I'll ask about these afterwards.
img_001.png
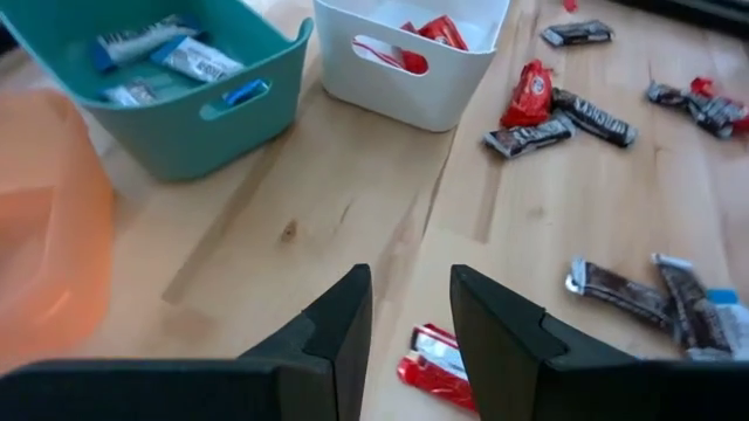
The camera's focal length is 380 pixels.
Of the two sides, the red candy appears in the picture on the right.
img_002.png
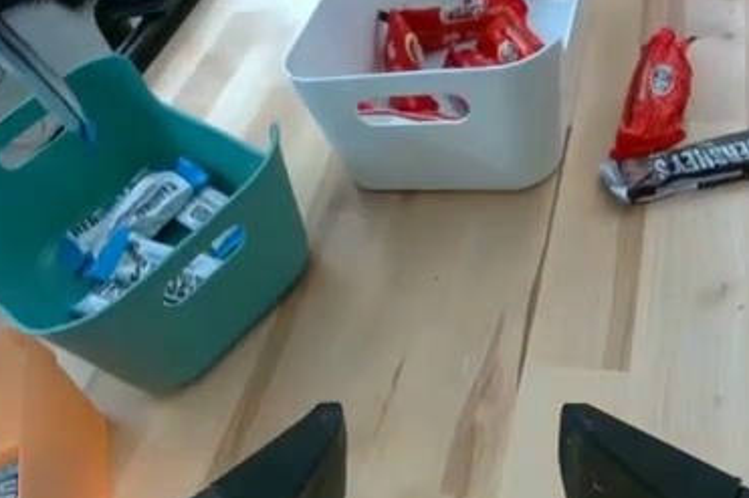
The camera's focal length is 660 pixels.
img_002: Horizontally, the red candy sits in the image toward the right.
